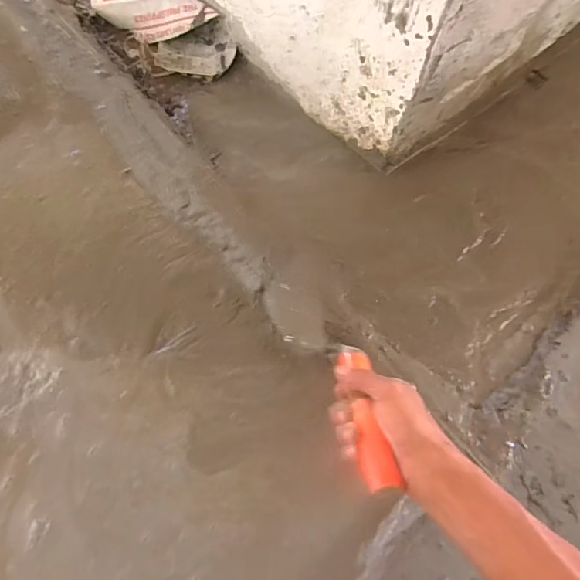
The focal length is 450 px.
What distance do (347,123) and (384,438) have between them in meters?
0.491

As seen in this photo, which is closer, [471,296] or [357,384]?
[357,384]

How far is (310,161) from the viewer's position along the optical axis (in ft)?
2.269

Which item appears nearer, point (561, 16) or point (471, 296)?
point (471, 296)

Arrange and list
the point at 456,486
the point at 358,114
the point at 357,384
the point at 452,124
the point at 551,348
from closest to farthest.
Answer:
the point at 456,486 → the point at 357,384 → the point at 551,348 → the point at 358,114 → the point at 452,124

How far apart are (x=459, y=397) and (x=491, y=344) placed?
0.085m

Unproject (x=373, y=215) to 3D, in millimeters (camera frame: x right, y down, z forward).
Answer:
(121, -109, 659)

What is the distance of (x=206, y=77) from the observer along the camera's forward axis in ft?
2.625

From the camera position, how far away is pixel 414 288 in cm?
62.1

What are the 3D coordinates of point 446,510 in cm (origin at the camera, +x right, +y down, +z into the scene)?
(11.6, 16.4, 34.2)

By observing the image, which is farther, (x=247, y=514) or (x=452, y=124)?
(x=452, y=124)

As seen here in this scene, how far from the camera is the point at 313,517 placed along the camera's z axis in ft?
1.724

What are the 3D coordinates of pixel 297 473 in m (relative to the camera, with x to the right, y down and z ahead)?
(0.009, 0.219, 0.542)

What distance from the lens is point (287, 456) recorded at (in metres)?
0.548

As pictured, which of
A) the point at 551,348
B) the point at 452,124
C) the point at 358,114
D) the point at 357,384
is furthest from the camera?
the point at 452,124

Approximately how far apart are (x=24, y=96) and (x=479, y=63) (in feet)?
2.294

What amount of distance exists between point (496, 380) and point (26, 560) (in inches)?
22.96

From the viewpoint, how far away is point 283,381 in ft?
1.895

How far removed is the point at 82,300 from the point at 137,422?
18.4 centimetres

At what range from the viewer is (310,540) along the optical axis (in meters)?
0.517

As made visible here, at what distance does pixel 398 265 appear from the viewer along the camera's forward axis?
634 mm

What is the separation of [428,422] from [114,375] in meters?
0.396

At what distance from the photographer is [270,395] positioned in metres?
0.570
